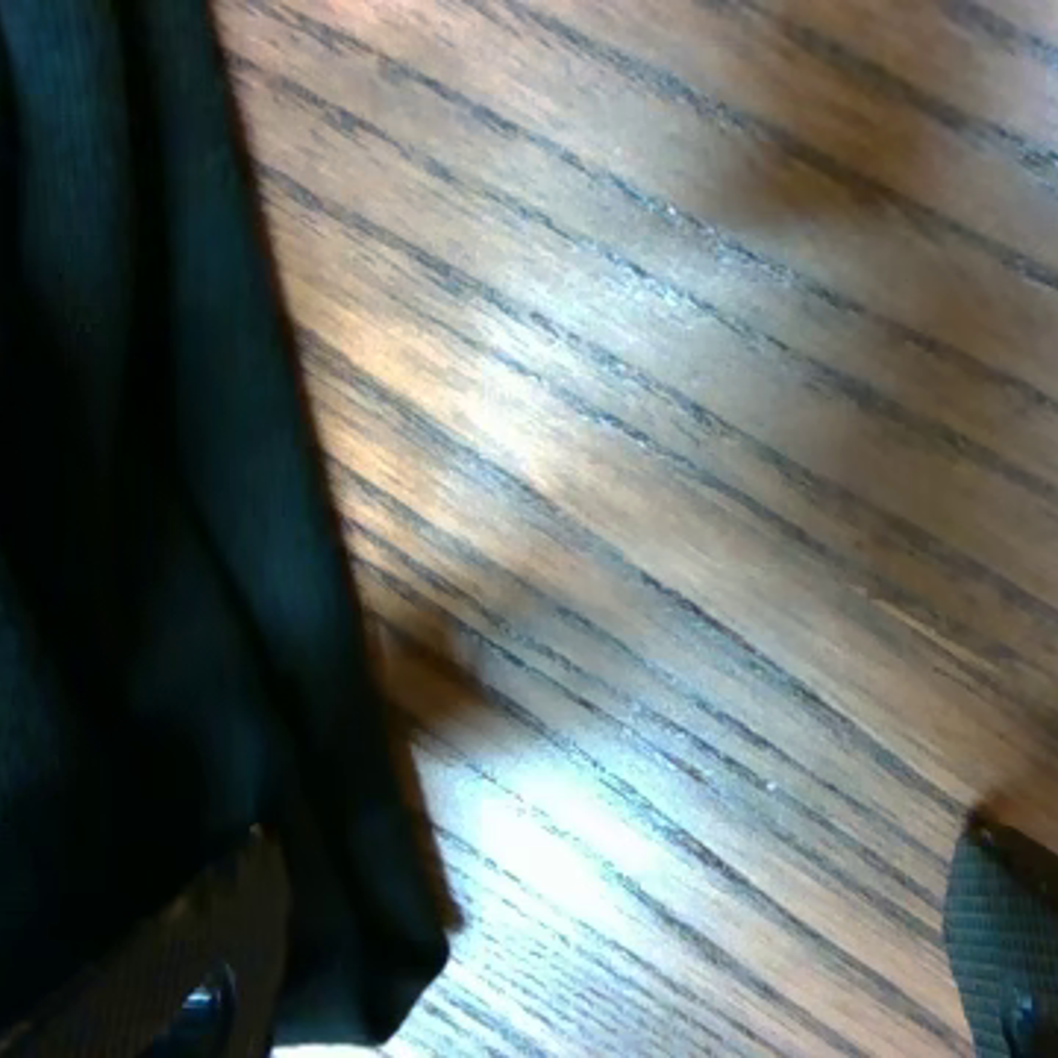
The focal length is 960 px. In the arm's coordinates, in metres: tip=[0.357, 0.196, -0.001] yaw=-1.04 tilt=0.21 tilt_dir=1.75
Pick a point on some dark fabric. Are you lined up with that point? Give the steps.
Dark fabric: pixel (24, 680)
Spot straight below the gripper: (630, 816)
Gap right in the picture ≈ -0.054 m
Gap up in the picture ≈ 0.021 m
Picture right, in the arm's axes = (cos(yaw), sin(yaw)) = (cos(-1.04), sin(-1.04)) = (0.506, -0.862)
Picture up, in the arm's axes = (-sin(yaw), cos(yaw)) = (0.862, 0.506)
Move = gap right × picture right + gap up × picture up = -0.054 × (0.506, -0.862) + 0.021 × (0.862, 0.506) = (-0.009, 0.057) m
New position = tip + move = (0.357, 0.196) + (-0.009, 0.057) = (0.348, 0.253) m
Length of the move = √((-0.009)² + 0.057²) = 0.058 m
Lined up (within 0.02 m)? 0.058 ≥ 0.02, so no
